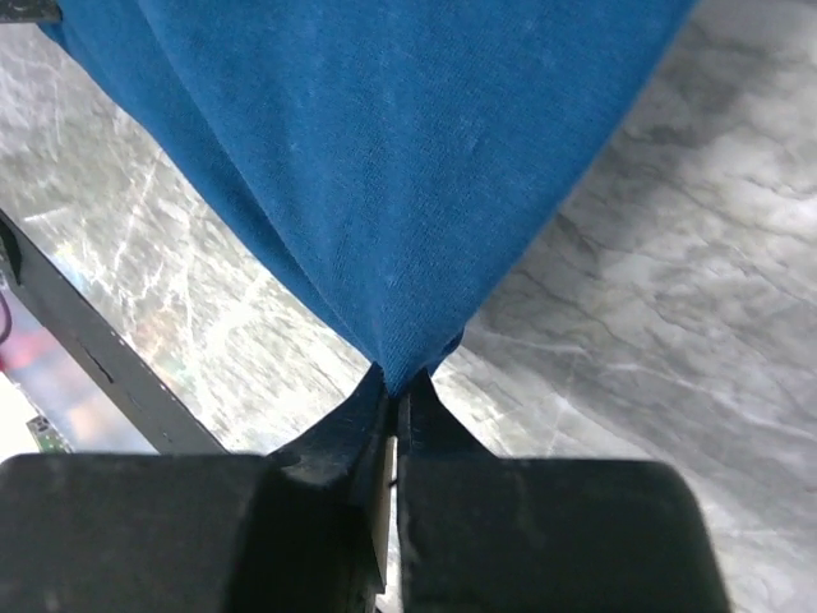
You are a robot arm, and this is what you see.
gripper advance to level with the blue fabric located at x=387, y=147 (millimetres): 27
